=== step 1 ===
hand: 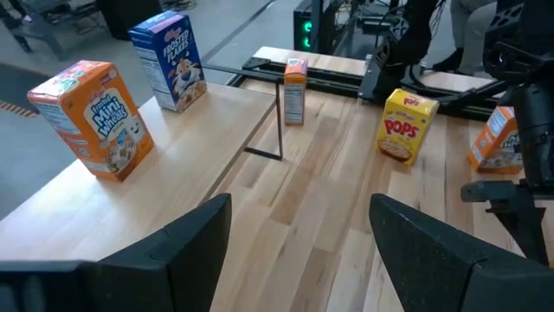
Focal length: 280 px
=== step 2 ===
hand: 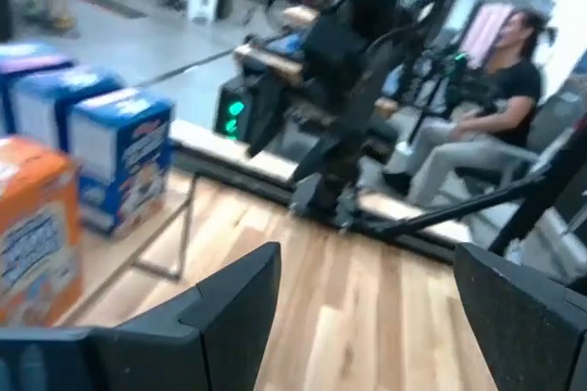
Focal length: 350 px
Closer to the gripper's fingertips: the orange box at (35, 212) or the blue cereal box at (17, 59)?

The orange box

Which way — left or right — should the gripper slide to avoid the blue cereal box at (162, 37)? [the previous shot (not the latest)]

Right

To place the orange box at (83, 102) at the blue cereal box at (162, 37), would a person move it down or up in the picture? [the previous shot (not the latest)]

Up

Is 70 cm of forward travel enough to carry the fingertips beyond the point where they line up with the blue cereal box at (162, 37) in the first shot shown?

Yep

